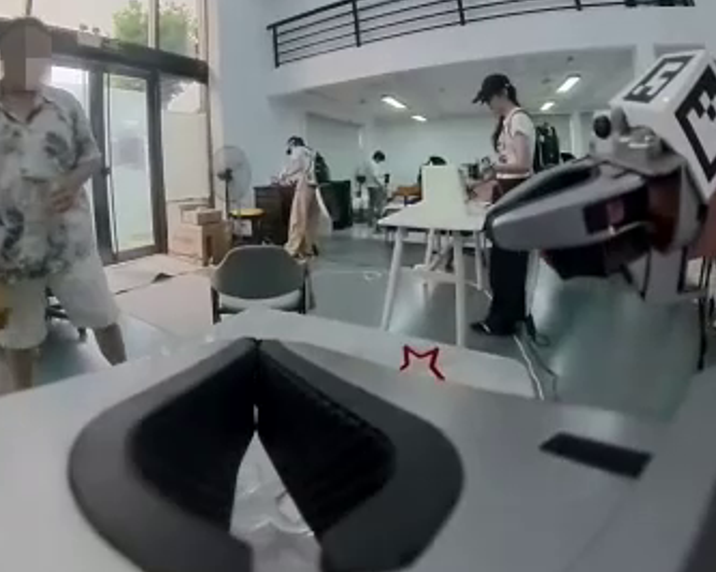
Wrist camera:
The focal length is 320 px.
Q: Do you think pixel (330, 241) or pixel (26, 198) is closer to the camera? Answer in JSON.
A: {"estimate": "pixel (26, 198)"}
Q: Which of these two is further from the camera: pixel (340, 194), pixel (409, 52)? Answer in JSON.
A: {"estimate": "pixel (340, 194)"}
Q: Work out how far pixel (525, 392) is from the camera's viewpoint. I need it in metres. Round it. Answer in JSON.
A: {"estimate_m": 0.6}
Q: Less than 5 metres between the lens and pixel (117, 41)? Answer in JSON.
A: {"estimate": true}
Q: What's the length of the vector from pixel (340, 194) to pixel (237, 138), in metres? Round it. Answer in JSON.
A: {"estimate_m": 2.6}
